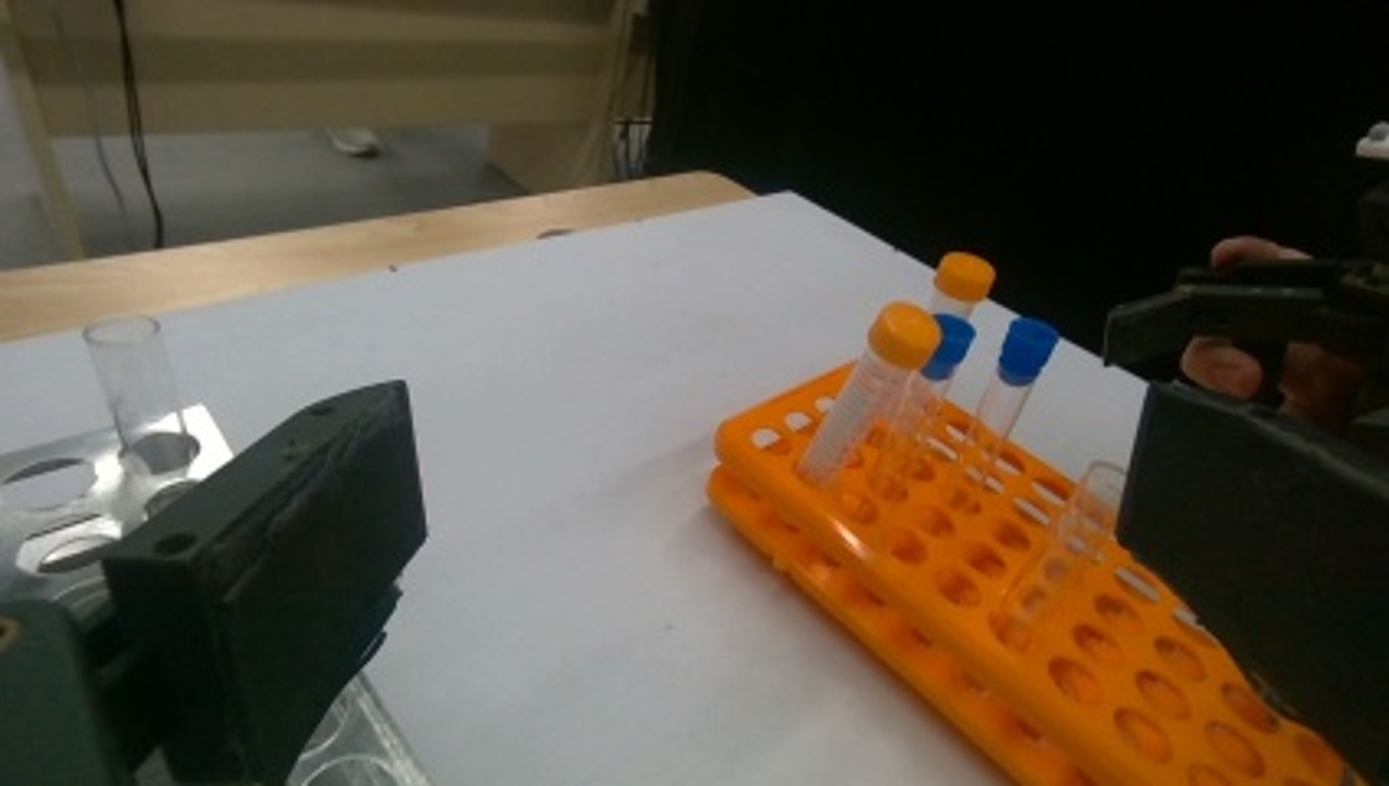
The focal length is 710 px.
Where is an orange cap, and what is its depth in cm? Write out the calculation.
Pixel: (905, 335)
Edge pixels: (875, 320), (934, 349)
Span in pixels = sqrt((934 - 875)**2 + (349 - 320)**2) = 66 px
Real span ~ 2.0 cm
Depth = focal length * real span / span in pixels = 710 * 2.0 / 66 = 21.5 cm
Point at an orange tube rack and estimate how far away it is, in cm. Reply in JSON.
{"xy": [1122, 705], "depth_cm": 22.2}
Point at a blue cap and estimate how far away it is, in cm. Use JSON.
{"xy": [1030, 342], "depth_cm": 23.5}
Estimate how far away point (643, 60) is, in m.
1.790
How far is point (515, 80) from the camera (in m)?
1.670
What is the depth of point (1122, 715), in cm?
22.2
